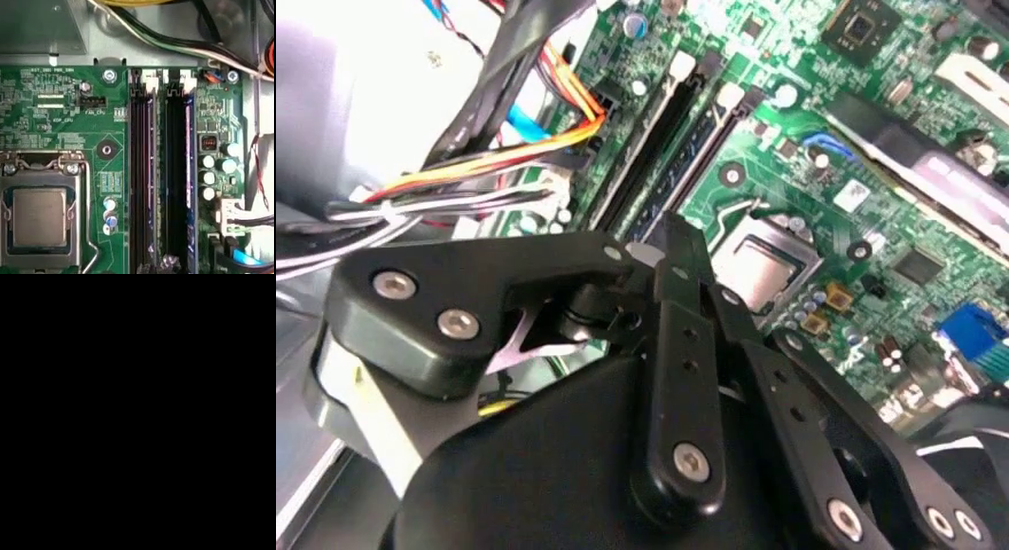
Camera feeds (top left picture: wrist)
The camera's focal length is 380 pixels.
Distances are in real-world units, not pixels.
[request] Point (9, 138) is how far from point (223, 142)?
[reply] 12.5cm
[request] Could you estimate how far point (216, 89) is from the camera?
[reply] 22.5cm
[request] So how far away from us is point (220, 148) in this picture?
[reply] 22.0cm
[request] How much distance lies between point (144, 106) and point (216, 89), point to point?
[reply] 4.5cm
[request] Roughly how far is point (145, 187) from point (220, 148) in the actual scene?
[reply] 4.9cm
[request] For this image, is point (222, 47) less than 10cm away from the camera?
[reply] no
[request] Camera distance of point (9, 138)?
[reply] 21.8cm
